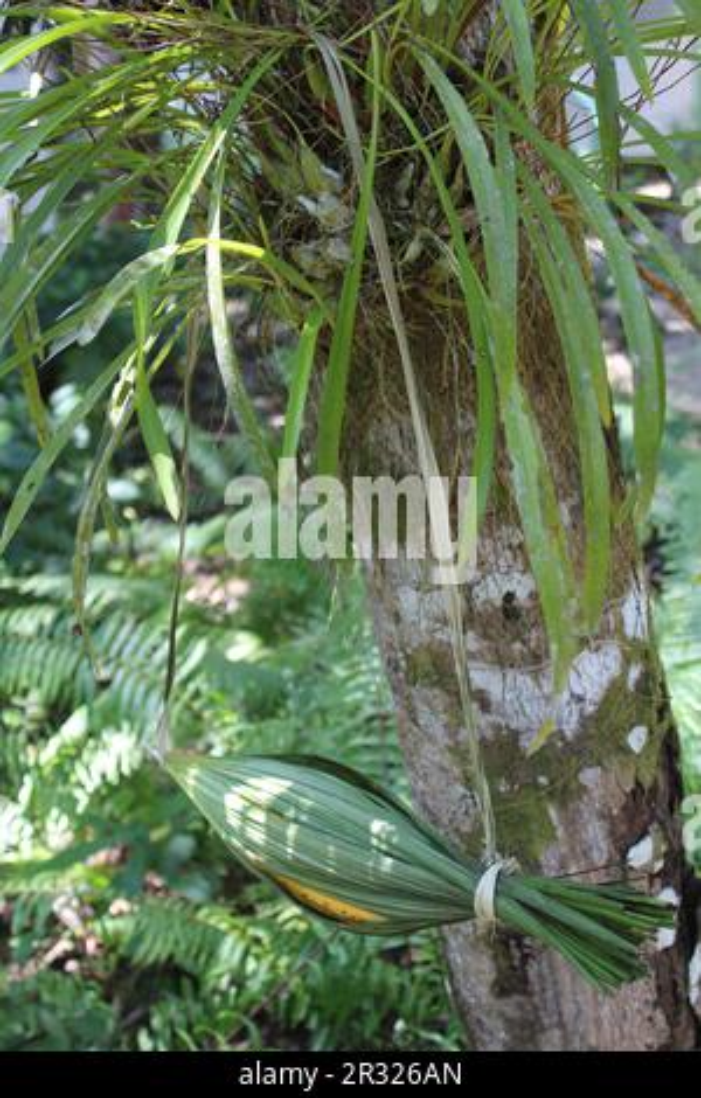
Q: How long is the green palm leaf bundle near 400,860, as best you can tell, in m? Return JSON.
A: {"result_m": 0.35}
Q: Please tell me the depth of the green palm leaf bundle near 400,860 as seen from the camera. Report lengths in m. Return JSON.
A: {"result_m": 1.34}
